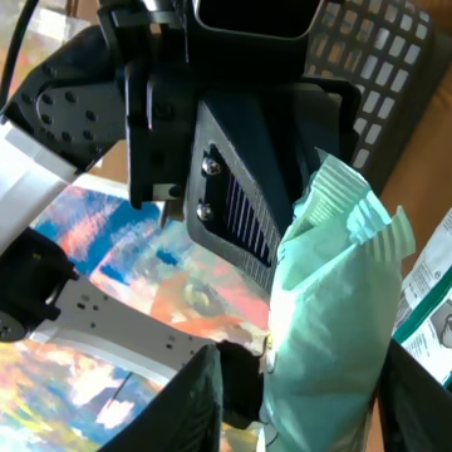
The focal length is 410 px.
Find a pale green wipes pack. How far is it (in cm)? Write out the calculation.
Pixel: (345, 245)
Opposite edges: (271, 295), (392, 328)
Span in the image = sqrt((392 - 271)^2 + (328 - 295)^2) = 125 px
True span: about 2.4 cm
Distance = focal length * true span / span in the image = 410 * 2.4 / 125 = 7.9 cm
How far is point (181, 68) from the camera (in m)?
0.160
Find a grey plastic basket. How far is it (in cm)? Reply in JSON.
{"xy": [379, 48], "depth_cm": 47.8}
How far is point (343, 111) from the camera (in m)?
0.180
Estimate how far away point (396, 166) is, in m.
0.558
